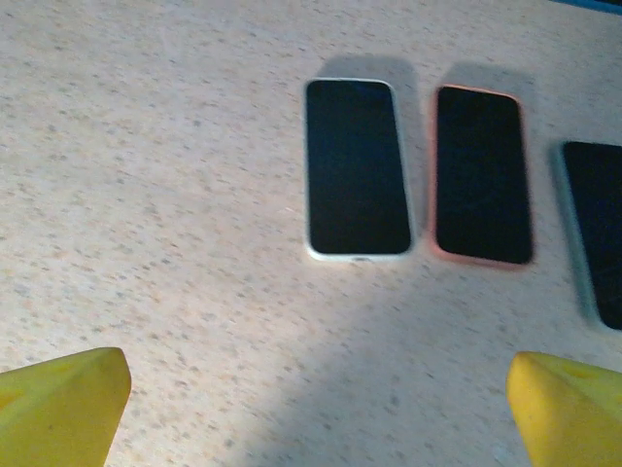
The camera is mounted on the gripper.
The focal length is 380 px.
jaw tip to the dark phone at 593,164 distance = 305 millimeters
